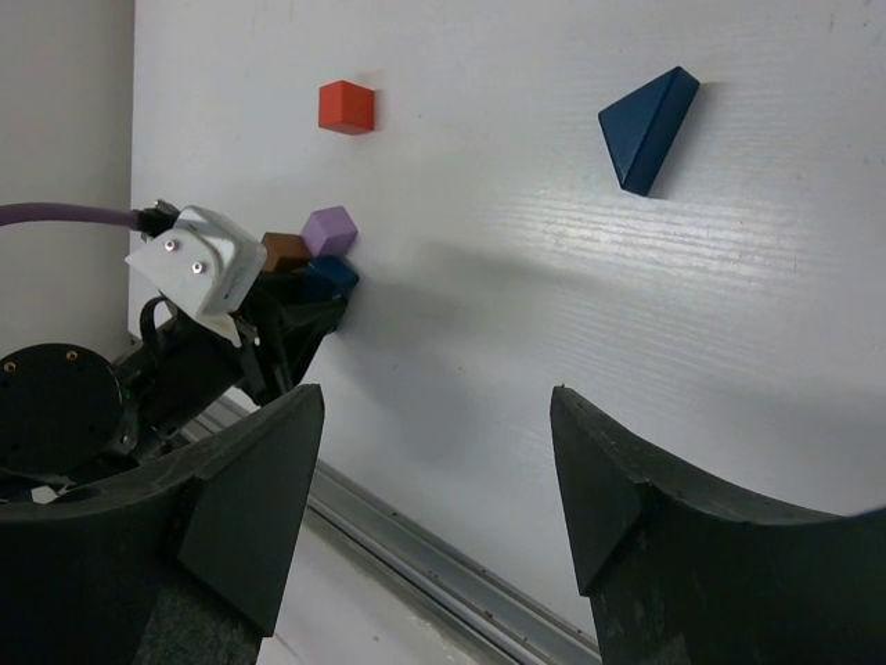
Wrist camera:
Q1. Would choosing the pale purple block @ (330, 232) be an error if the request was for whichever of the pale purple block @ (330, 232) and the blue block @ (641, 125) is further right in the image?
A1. yes

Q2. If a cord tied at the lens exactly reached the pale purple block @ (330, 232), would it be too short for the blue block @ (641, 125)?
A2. no

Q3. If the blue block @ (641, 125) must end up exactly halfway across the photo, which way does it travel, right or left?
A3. left

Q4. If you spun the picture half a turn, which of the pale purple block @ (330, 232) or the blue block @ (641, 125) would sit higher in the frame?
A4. the pale purple block

